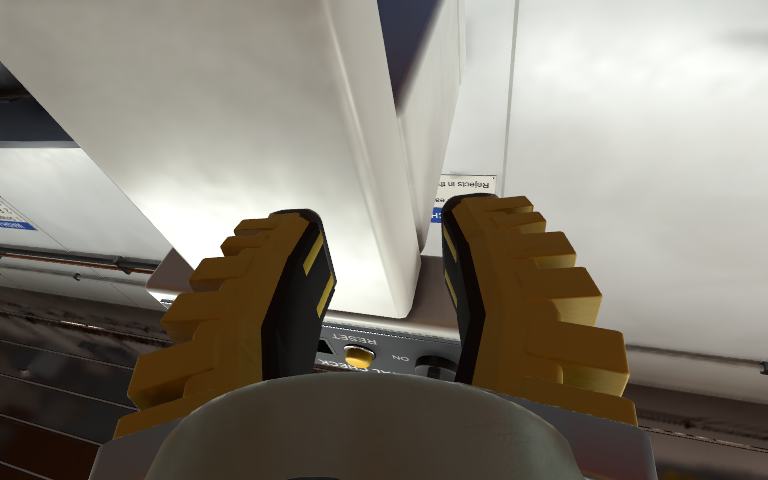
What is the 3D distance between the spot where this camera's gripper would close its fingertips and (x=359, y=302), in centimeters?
20.0

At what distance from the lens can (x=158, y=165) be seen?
23.6 cm

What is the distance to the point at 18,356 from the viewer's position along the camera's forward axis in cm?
258.9

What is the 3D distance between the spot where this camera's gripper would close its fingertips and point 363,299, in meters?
0.193

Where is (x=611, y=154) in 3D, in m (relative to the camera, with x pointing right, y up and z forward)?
(0.564, 0.212, 0.941)

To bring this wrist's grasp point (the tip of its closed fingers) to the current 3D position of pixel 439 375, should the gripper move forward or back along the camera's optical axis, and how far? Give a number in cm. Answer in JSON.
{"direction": "forward", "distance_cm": 21.4}

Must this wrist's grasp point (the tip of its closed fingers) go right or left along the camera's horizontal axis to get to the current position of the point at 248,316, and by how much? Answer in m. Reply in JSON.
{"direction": "left", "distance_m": 0.029}

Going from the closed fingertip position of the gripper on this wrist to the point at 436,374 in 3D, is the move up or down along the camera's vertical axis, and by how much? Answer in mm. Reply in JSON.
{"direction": "down", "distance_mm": 111}

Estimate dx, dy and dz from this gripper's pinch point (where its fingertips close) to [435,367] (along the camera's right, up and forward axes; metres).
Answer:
(0.046, -0.106, 0.219)

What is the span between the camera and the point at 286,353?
0.086 meters

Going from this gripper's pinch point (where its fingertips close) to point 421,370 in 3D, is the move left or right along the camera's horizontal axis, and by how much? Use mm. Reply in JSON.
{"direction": "right", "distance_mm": 35}

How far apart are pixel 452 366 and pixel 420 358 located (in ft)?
0.098

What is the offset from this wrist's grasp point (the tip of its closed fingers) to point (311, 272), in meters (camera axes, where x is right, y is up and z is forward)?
(-0.021, -0.002, -0.008)

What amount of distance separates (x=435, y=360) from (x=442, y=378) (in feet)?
0.092

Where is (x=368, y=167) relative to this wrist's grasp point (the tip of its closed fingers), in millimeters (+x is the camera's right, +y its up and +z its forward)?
(-8, 45, 83)

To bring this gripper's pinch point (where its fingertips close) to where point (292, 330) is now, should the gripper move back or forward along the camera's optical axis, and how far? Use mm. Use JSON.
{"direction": "back", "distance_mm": 27}

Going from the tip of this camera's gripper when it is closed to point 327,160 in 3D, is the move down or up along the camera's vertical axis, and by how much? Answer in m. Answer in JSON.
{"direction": "up", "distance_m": 0.049}

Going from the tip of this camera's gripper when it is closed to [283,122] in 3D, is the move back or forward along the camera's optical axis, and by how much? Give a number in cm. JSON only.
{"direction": "forward", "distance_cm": 6.9}

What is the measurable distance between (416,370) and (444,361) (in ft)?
0.104

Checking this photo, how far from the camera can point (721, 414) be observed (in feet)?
5.479
